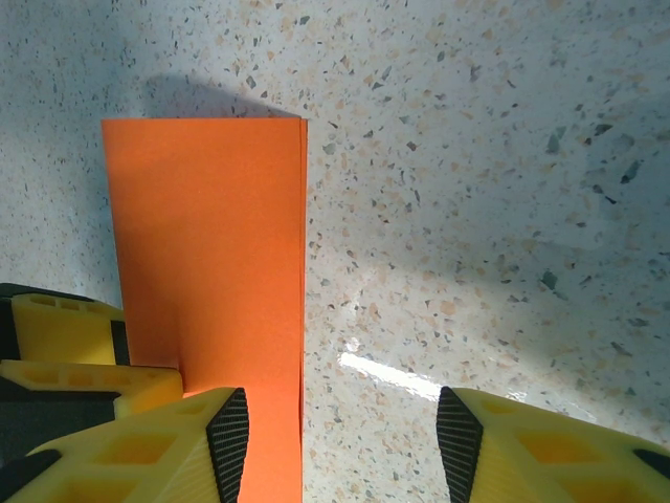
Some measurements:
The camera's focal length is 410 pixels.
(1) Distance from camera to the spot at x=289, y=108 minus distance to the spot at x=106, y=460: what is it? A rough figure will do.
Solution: 7 centimetres behind.
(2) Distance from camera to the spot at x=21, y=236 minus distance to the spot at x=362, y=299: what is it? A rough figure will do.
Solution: 16 centimetres behind.
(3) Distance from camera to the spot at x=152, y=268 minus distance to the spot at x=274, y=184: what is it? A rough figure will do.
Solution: 2 centimetres behind.
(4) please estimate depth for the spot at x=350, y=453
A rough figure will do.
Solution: 15 centimetres, roughly.
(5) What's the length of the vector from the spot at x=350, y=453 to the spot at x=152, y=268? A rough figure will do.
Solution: Approximately 10 centimetres.
